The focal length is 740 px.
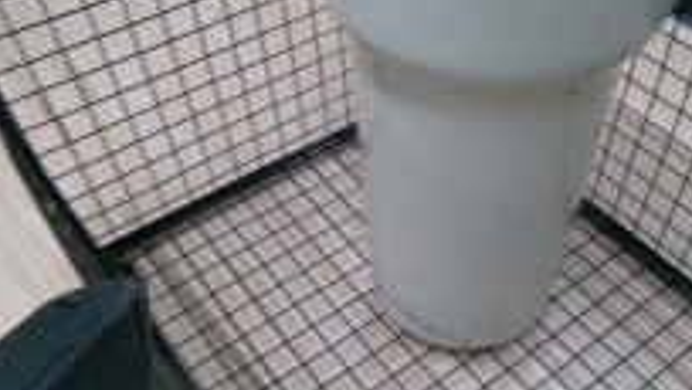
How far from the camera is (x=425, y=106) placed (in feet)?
0.65

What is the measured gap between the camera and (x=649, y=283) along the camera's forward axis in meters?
0.31

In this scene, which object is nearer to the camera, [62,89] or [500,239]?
[500,239]

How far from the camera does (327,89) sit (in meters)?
0.42

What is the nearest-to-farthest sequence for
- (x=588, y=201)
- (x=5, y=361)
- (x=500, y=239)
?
1. (x=5, y=361)
2. (x=500, y=239)
3. (x=588, y=201)

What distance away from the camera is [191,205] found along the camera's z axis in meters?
0.35

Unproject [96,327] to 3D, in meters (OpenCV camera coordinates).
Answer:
(-0.027, 0.014, 0.080)

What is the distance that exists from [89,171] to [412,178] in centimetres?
21.4

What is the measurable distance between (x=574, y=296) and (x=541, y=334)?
26 mm

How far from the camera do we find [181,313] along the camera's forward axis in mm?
314

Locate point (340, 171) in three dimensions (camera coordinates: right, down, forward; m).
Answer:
(-0.002, -0.011, 0.371)

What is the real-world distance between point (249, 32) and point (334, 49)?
5.5 centimetres

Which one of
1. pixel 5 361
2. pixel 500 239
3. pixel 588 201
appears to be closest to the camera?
pixel 5 361

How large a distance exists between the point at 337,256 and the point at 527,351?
94 mm

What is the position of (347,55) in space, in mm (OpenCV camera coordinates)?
(2, -80, 437)

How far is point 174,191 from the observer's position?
1.205 feet

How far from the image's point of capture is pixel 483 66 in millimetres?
175

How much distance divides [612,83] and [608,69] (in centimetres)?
1.9

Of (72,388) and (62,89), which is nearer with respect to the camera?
(72,388)

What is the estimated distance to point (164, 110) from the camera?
0.41m

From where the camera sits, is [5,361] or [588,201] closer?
[5,361]

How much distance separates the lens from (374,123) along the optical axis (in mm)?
223
